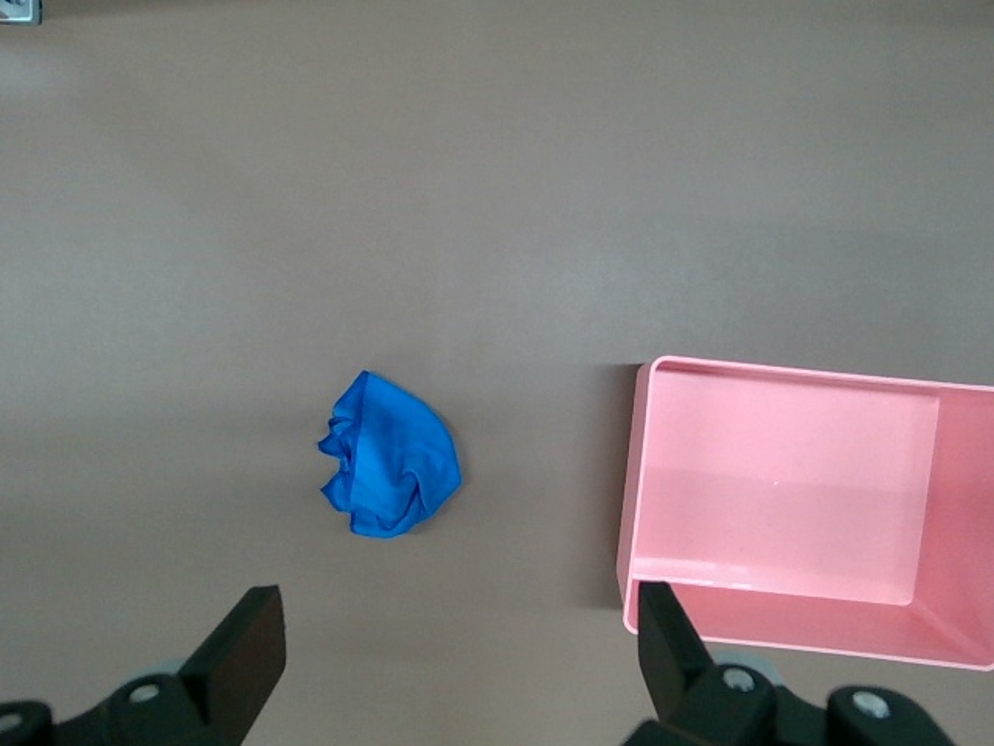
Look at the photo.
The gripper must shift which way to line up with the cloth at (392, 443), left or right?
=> left
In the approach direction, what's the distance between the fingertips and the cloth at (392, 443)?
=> 424 mm
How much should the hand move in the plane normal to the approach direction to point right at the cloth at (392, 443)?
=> left: 91 mm and down: 56 mm
